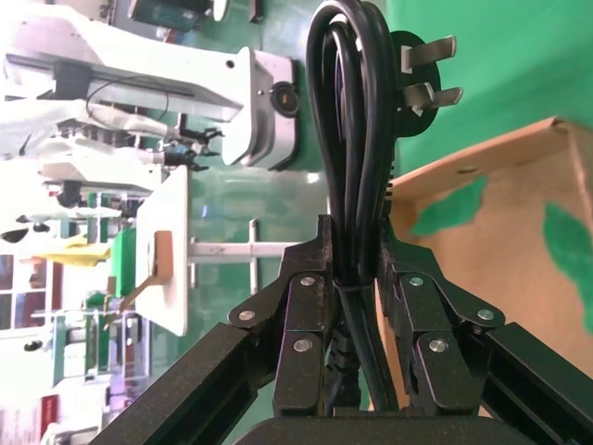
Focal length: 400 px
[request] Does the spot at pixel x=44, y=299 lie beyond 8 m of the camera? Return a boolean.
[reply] false
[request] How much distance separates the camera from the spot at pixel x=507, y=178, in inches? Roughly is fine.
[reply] Somewhere near 12 in.
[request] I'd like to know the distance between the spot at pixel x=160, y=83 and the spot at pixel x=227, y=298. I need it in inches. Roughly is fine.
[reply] Straight line: 63 in.
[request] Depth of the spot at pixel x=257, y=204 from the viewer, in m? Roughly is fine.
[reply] Roughly 2.38 m.
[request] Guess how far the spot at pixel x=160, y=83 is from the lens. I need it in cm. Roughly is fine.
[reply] The camera is 165 cm from the spot at pixel x=160, y=83.
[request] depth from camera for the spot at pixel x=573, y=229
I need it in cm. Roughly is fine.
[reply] About 25 cm from the camera.
